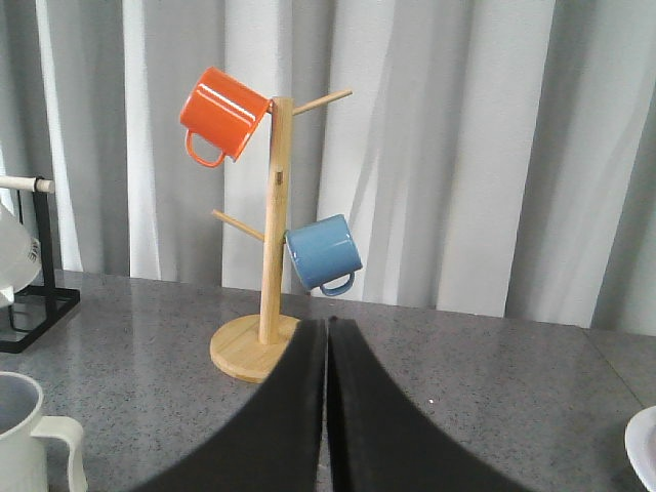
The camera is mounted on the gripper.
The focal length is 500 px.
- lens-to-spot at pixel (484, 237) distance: 0.682 m
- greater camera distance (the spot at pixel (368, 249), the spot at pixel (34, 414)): The spot at pixel (368, 249)
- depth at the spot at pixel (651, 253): 0.692 m
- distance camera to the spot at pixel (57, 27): 0.619 m
